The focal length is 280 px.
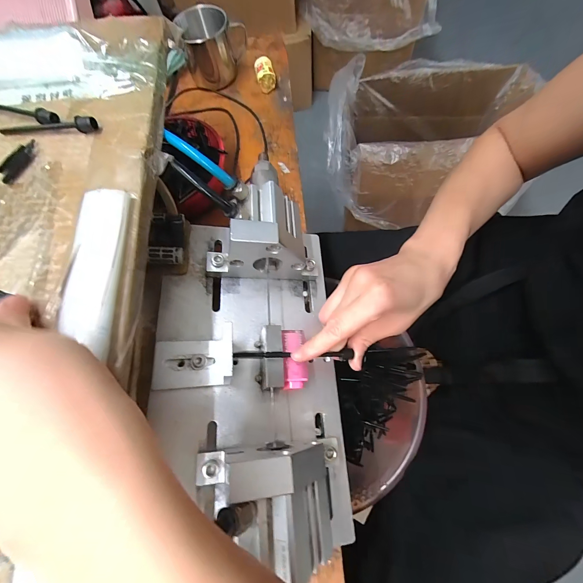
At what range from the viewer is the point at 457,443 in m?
0.356

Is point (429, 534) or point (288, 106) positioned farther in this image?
point (288, 106)

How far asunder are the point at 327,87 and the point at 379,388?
1568 mm

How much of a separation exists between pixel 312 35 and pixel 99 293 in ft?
4.581

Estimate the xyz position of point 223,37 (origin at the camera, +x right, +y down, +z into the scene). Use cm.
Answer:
(-9.2, -34.7, 38.9)

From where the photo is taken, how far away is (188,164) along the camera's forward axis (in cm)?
33.8

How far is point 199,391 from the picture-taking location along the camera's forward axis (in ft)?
0.755

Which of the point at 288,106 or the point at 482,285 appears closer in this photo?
the point at 482,285

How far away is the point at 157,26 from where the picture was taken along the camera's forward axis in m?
0.254

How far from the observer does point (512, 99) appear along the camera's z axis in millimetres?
791

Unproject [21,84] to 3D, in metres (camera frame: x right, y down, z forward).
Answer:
(-0.215, -0.165, 0.226)

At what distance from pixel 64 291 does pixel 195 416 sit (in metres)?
0.129

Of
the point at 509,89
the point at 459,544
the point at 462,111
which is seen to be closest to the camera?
the point at 459,544

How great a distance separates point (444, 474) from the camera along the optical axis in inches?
13.62

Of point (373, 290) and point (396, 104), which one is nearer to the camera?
point (373, 290)

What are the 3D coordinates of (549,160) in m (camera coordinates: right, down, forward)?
(0.252, -0.128, 0.280)

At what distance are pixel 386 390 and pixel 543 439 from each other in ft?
0.597

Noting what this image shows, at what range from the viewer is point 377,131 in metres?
0.993

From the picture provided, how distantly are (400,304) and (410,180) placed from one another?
641 millimetres

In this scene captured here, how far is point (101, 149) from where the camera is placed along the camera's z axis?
204mm

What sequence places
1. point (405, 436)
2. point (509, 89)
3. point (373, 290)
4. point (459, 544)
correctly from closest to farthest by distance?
point (373, 290), point (459, 544), point (405, 436), point (509, 89)

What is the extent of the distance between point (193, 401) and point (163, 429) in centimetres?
2.8

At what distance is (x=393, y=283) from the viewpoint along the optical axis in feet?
0.676
